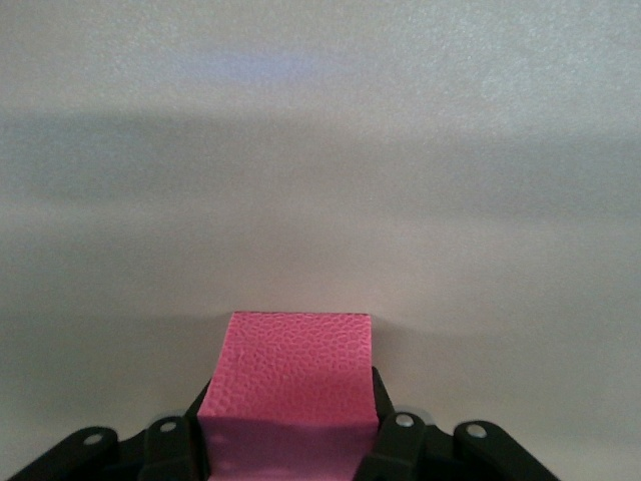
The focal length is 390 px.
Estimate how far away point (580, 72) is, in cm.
13.1
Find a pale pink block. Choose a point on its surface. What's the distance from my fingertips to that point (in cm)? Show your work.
Where the fingertips would meet: pixel (297, 383), depth: about 16.4 cm
Pale pink block: pixel (287, 411), depth: about 11.4 cm
Ahead = object depth - fingertip depth = 11.4 - 16.4 = -5.0 cm
Right of the fingertips: about 0.0 cm
Down from the fingertips: about -1.0 cm
Total distance = sqrt(ahead^2 + right^2 + down^2) = sqrt((-5.0)^2 + 0.0^2 + (-1.0)^2) = 5.1 cm
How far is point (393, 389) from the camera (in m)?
0.18
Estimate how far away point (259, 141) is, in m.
0.14
